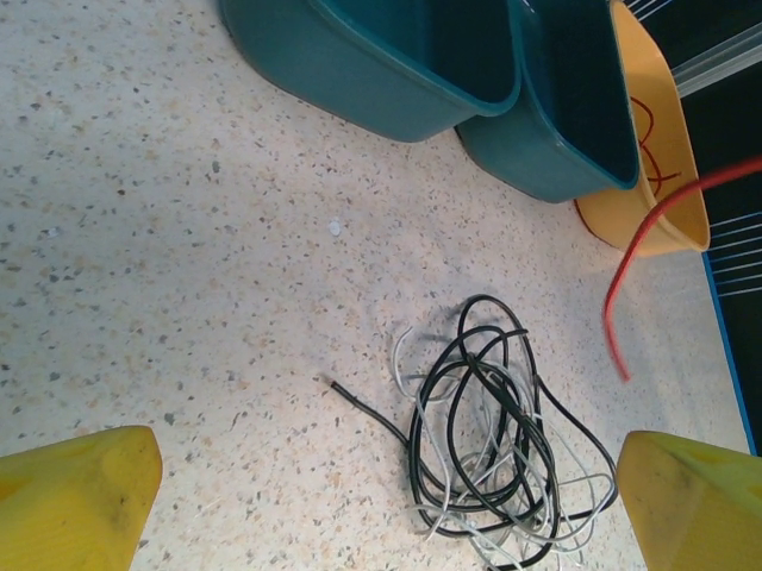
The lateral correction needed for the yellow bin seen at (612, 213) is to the right.
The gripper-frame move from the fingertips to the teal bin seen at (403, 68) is 0.5 centimetres right, 6.6 centimetres up and 15.1 centimetres forward.
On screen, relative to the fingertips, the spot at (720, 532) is lower.
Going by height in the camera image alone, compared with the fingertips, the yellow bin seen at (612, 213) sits higher.
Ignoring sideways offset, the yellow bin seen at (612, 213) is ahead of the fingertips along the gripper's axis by 32.0 centimetres.
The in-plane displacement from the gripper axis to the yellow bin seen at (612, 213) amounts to 19.4 centimetres right and 5.4 centimetres down.
